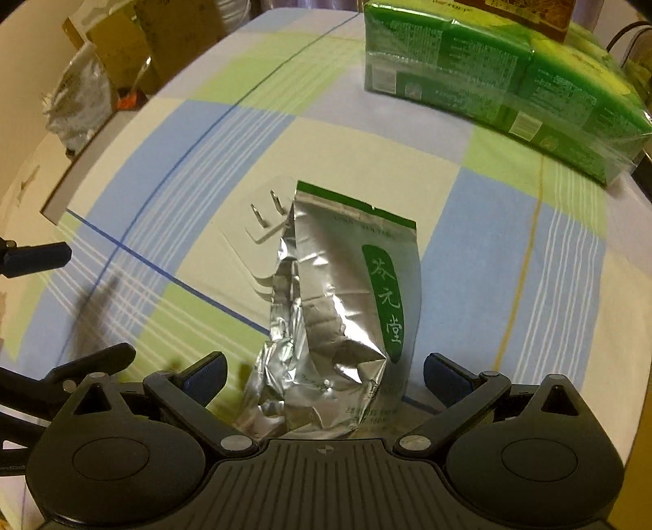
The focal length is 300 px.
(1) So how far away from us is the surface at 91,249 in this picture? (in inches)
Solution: around 8.4in
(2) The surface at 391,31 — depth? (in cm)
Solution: around 17.4cm
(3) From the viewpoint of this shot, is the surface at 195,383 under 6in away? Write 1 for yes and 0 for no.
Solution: 1
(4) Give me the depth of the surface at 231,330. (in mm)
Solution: around 178mm
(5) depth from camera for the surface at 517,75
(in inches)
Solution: around 6.2in
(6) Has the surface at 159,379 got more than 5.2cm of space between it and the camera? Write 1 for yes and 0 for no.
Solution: 1
